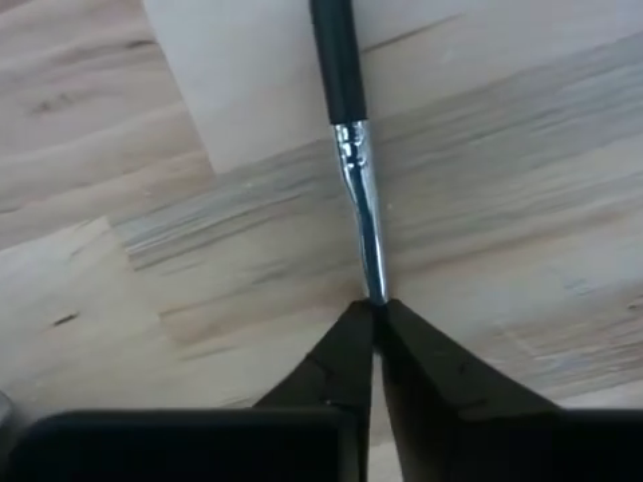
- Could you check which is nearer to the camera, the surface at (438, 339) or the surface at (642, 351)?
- the surface at (438, 339)
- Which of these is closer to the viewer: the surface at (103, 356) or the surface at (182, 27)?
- the surface at (182, 27)
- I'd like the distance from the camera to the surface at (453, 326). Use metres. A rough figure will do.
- approx. 0.10 m
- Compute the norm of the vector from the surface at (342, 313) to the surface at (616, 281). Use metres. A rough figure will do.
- approx. 0.06 m
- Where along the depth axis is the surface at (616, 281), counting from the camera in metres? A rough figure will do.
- approx. 0.09 m
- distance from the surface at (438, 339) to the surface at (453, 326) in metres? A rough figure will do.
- approx. 0.02 m
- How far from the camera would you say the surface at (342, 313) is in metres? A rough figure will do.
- approx. 0.10 m
